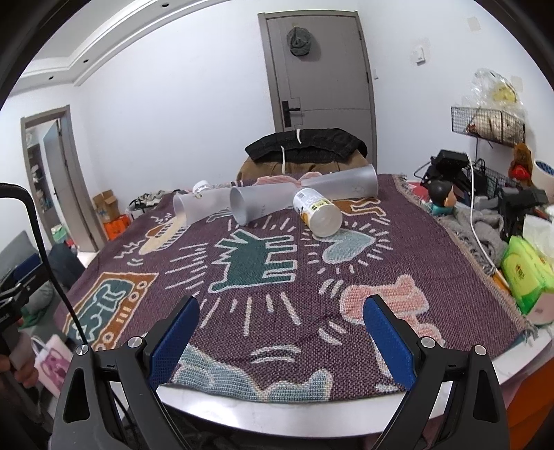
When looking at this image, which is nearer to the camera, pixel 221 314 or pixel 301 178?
pixel 221 314

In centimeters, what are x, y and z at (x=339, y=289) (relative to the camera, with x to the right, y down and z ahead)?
(7.4, 6.5, 25.6)

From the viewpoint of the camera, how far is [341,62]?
127.4 centimetres

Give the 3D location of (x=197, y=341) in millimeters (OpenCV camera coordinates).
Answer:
(-95, 119, 212)

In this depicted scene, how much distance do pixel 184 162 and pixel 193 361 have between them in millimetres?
2009

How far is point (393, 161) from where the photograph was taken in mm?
1357

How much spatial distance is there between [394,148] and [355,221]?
127.5 centimetres

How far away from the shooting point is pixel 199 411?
14.3 centimetres

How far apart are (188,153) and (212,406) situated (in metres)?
2.030

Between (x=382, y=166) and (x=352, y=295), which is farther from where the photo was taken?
(x=382, y=166)

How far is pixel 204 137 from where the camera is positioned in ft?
5.522

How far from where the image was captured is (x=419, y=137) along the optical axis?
92.5 centimetres

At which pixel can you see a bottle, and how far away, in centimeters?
(319,215), 34.7 centimeters

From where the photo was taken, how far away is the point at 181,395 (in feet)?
0.512

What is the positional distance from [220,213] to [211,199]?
0.157ft

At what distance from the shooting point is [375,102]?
1.398 metres

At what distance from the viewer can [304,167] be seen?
81.2 cm
